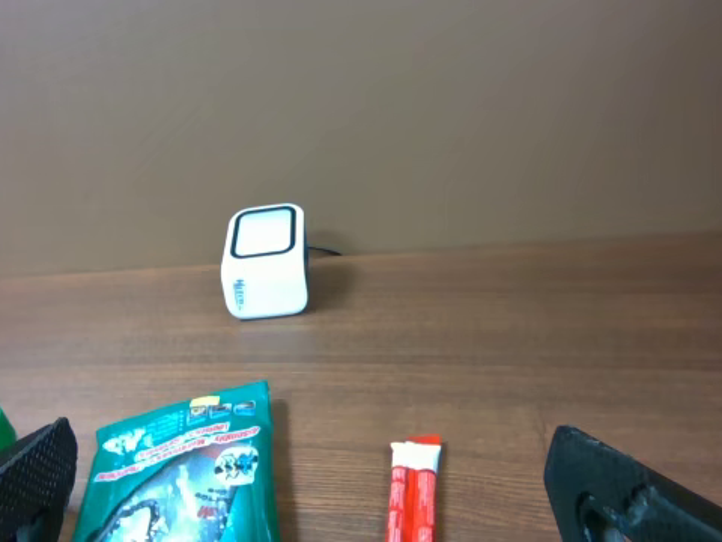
Could you estimate how far the point at (157, 434) is from the camera? Answer: 337 millimetres.
Guess how far the point at (247, 237) is from the lens. Answer: 534 millimetres.
What's the range from the camera to the point at (259, 130)? Answer: 578 millimetres.
camera to the point at (334, 337) distance pls Answer: 470 millimetres.
Which is at less depth: the point at (80, 497) or the point at (707, 133)? Answer: The point at (80, 497).
